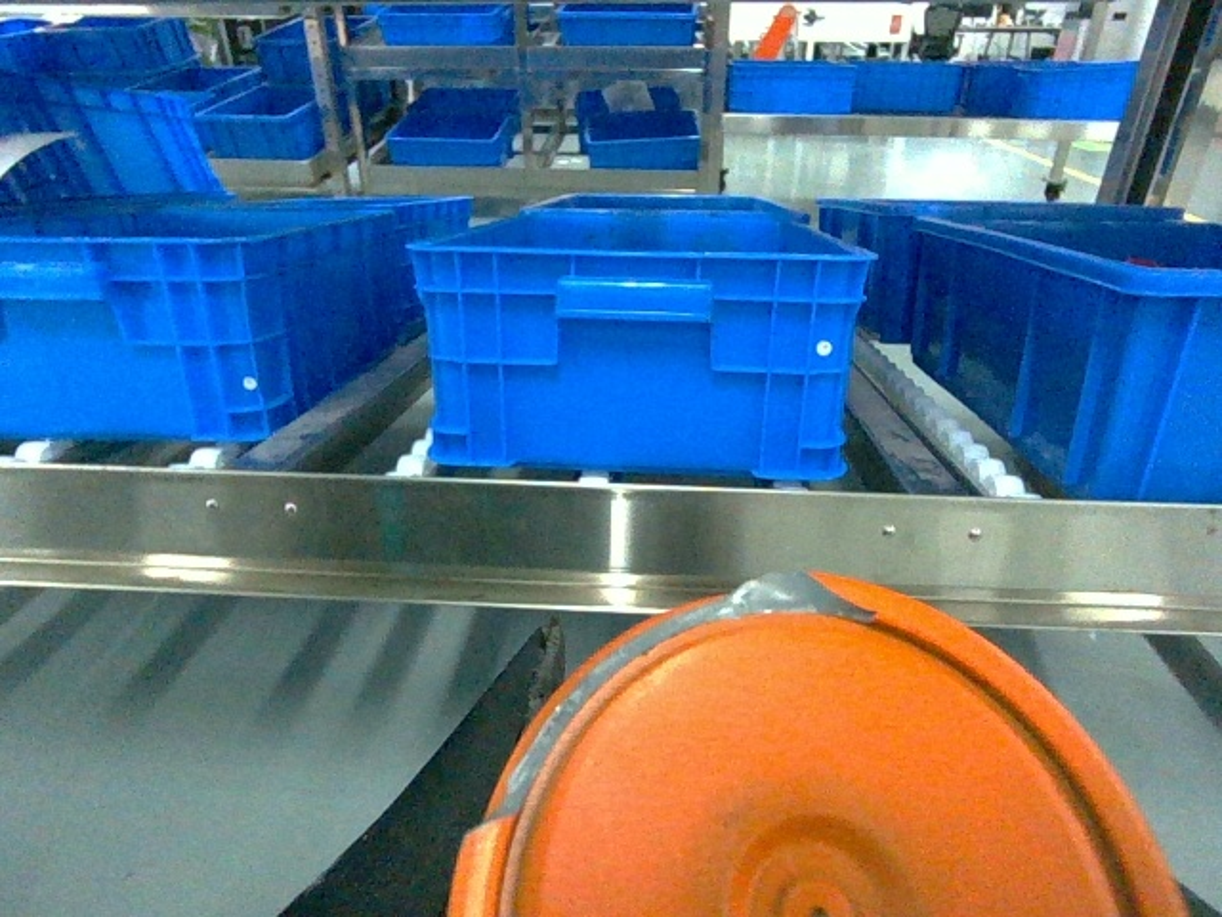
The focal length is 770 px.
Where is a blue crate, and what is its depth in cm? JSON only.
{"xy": [604, 339], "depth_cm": 53.4}
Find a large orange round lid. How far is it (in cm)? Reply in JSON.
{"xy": [795, 746], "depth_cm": 7.5}
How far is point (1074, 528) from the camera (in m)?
0.515
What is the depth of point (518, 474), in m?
0.588
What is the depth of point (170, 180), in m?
1.212
